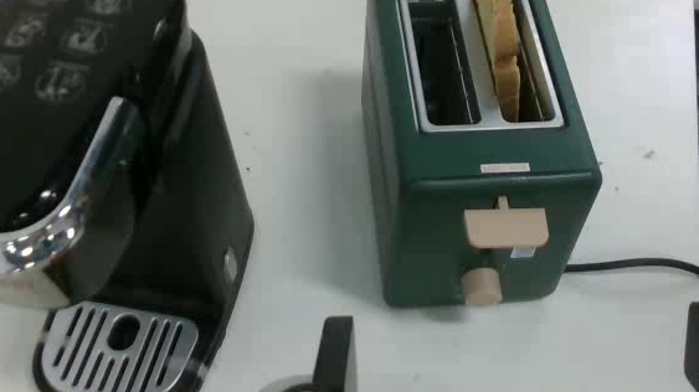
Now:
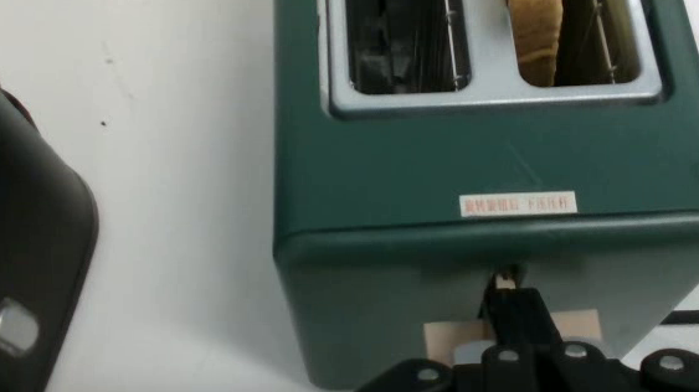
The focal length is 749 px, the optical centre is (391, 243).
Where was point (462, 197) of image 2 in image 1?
[481, 165]
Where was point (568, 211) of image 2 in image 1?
[526, 170]
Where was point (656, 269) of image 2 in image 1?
[566, 201]
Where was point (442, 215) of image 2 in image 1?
[473, 172]
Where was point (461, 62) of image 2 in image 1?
[474, 114]
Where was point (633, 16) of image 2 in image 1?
[550, 92]
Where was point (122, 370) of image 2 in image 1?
[275, 301]
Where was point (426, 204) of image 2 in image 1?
[466, 168]
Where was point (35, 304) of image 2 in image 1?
[236, 256]
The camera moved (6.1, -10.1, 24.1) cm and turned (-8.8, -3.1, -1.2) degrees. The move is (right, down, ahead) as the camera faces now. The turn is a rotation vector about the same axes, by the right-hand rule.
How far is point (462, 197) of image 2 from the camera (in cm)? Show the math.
Match in image 1: (481, 165)
Lens distortion: small
Corrected for the turn = (481, 165) rotated by (8.8, 3.1, 1.2) degrees = (529, 47)
Parallax in y = 47 - 197 = -150 px
Pixels from centre = 47 - 243 = -196 px
Depth = (focal length × move down - pixels from centre × move ahead) / parallax = (749 × (-10.1) - (-196) × 24.1) / (-150) = (-7564.9 - (-4723.6)) / (-150) = -2841.3 / (-150) = 18.9 cm
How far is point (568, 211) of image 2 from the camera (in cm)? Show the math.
Match in image 1: (526, 170)
Lens distortion: small
Corrected for the turn = (526, 170) rotated by (8.8, 3.1, 1.2) degrees = (575, 53)
Parallax in y = 53 - 211 = -158 px
Pixels from centre = 53 - 243 = -190 px
Depth = (focal length × move down - pixels from centre × move ahead) / parallax = (749 × (-10.1) - (-190) × 24.1) / (-158) = (-7564.9 - (-4579)) / (-158) = -2985.9 / (-158) = 18.9 cm
